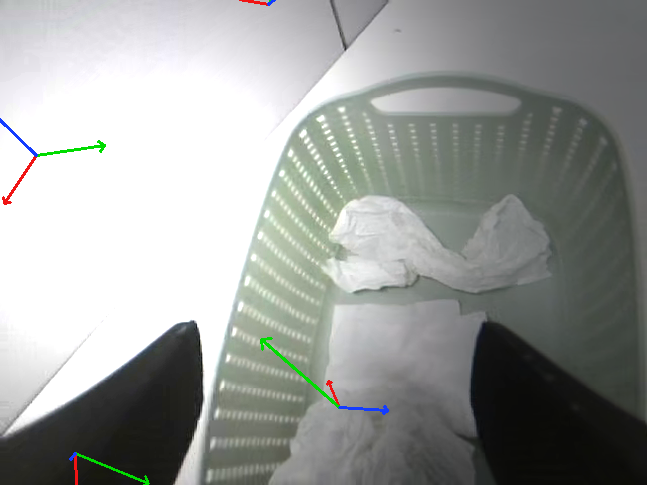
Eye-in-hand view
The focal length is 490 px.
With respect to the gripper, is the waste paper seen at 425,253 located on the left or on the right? right
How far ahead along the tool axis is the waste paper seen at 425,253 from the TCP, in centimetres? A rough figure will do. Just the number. 17
